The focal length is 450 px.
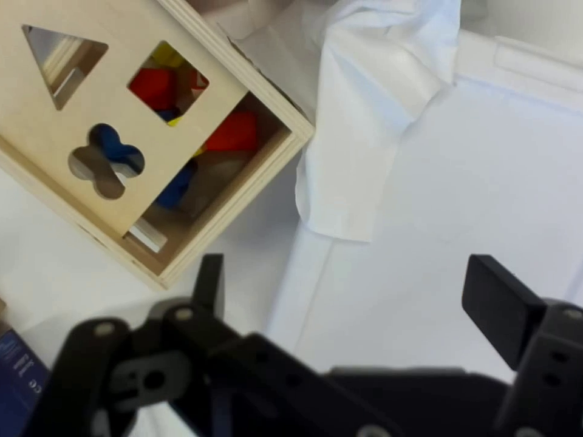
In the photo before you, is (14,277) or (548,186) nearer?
(548,186)

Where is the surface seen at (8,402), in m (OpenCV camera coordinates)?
(-0.255, 0.166, 0.384)

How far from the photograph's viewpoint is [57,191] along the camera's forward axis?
0.258 metres

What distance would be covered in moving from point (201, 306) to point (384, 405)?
2.21 inches

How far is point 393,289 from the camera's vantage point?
31.0 centimetres

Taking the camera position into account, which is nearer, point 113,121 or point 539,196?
point 113,121

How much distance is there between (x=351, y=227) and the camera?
29.3 centimetres

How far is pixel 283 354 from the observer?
9.3 cm

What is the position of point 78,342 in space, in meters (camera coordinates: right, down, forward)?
(-0.049, 0.028, 0.099)

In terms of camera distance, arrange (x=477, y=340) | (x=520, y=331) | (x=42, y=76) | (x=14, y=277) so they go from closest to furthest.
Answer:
1. (x=520, y=331)
2. (x=42, y=76)
3. (x=477, y=340)
4. (x=14, y=277)

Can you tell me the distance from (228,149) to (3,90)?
0.511ft

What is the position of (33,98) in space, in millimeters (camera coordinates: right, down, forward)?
(-147, -69, 245)

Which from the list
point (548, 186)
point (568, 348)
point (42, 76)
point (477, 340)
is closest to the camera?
point (568, 348)

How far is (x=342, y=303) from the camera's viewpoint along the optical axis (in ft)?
1.020

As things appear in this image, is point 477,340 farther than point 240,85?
Yes

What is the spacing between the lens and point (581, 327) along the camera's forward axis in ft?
0.378

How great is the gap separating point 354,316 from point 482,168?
127mm

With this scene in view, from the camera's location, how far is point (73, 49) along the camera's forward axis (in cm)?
24.2

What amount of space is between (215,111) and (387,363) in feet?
0.703

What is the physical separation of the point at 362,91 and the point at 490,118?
0.079m

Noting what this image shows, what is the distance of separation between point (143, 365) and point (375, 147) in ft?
0.682

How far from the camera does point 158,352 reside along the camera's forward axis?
0.109m

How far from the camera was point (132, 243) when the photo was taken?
0.271 meters
